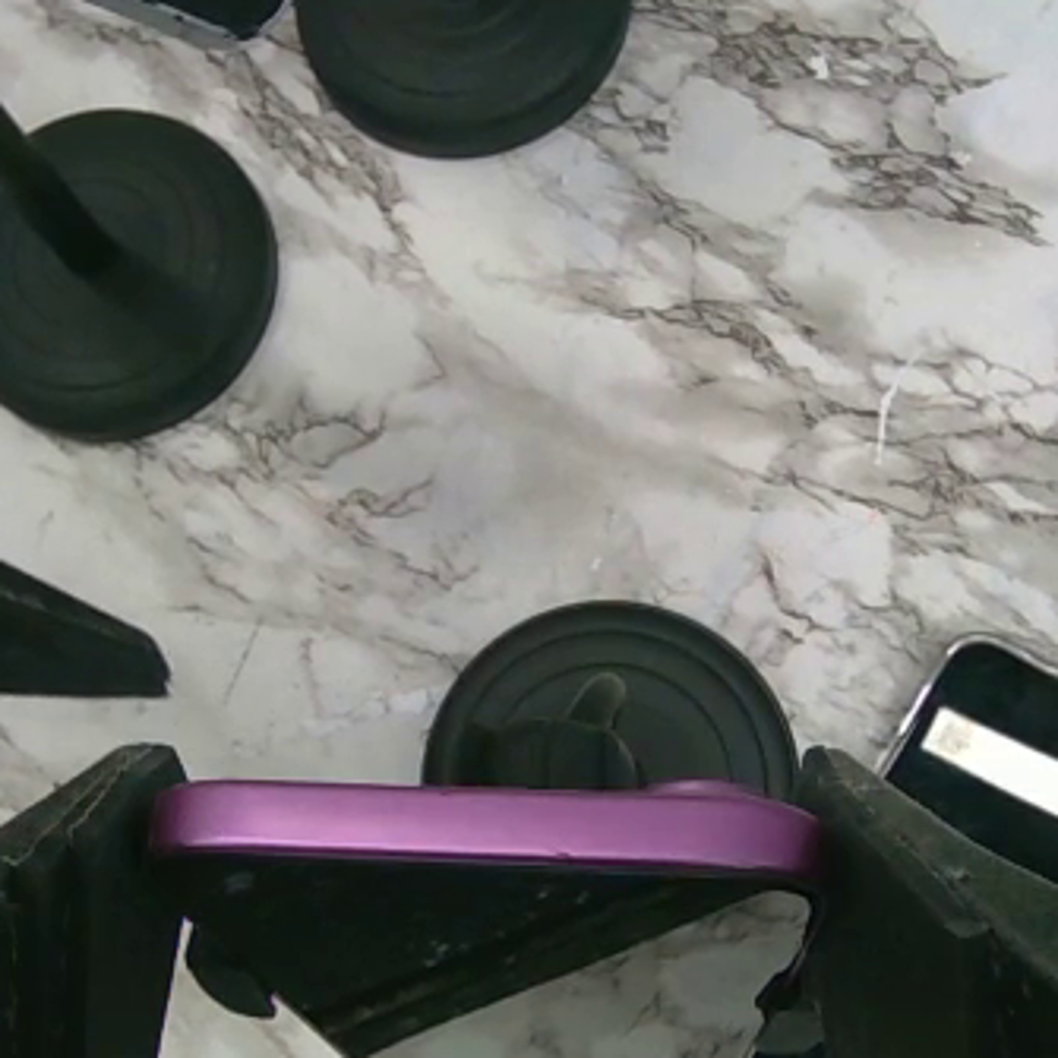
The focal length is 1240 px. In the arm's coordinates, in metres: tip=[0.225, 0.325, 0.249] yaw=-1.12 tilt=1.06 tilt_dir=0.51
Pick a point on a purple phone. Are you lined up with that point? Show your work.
Purple phone: pixel (532, 942)
Where the gripper would land, going straight down: (488, 783)
Gap right in the picture ≈ 0.007 m
Gap up in the picture ≈ -0.019 m
Picture right, in the arm's axes = (cos(yaw), sin(yaw)) = (cos(-1.12), sin(-1.12)) = (0.436, -0.900)
Picture up, in the arm's axes = (-sin(yaw), cos(yaw)) = (0.900, 0.436)
Move = gap right × picture right + gap up × picture up = 0.007 × (0.436, -0.900) + (-0.019) × (0.900, 0.436) = (-0.014, -0.015) m
Goal = tip + move = (0.225, 0.325) + (-0.014, -0.015) = (0.211, 0.310) m
Distance to move = √((-0.014)² + (-0.015)²) = 0.021 m
Lined up (within 0.02 m)? 0.021 ≥ 0.02, so no
